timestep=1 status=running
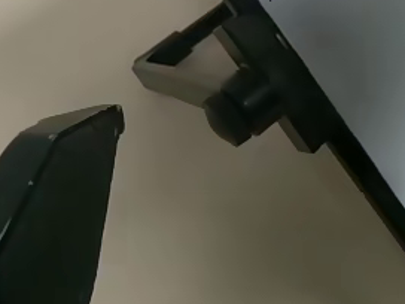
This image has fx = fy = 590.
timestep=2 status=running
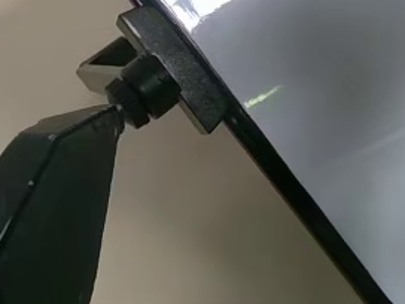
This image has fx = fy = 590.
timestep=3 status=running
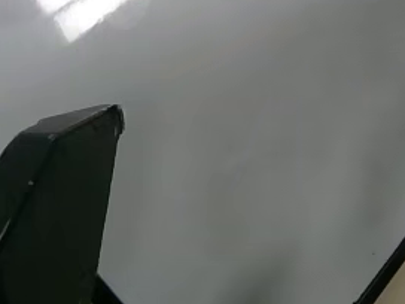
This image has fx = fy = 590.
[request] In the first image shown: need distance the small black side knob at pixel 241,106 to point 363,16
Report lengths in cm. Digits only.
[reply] 3
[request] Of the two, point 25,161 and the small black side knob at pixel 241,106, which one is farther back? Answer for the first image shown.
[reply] small black side knob at pixel 241,106
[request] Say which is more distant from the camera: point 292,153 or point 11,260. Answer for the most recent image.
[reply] point 292,153
